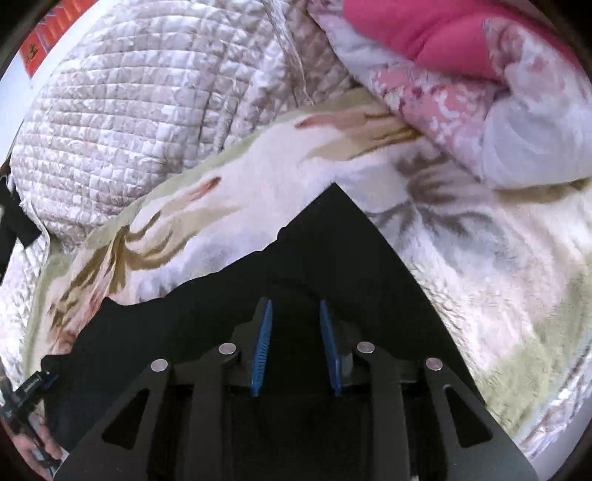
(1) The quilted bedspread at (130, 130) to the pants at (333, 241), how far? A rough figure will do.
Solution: about 46 centimetres
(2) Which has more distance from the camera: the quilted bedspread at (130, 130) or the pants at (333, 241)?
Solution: the quilted bedspread
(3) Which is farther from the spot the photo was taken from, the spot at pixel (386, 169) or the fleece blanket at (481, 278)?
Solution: the spot at pixel (386, 169)
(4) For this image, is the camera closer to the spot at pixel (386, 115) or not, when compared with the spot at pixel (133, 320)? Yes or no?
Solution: no
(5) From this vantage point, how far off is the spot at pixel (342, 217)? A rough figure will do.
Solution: about 14 centimetres
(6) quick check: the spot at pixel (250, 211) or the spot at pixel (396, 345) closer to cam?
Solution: the spot at pixel (396, 345)
